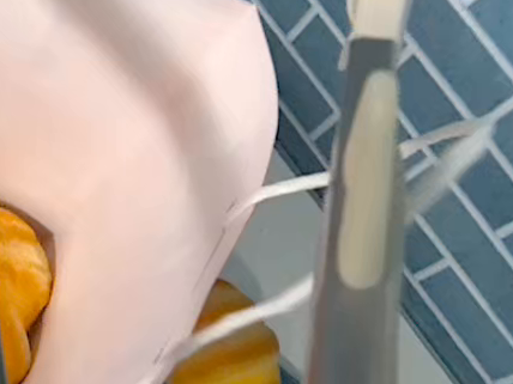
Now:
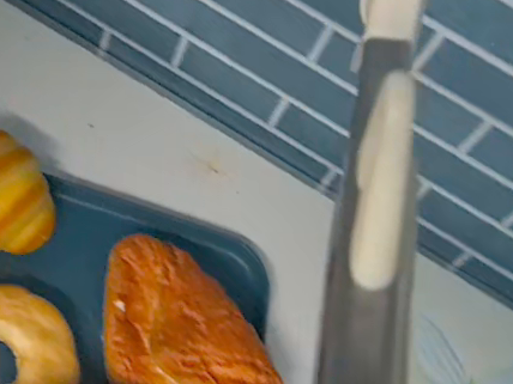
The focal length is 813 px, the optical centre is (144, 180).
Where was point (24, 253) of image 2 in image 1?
out of view
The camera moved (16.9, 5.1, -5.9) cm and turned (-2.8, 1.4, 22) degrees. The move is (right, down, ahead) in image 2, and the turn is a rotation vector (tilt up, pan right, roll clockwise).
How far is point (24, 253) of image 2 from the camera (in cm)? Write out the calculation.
In image 1: out of view, so can't triangulate
Depth by eye ≈ 56.5 cm
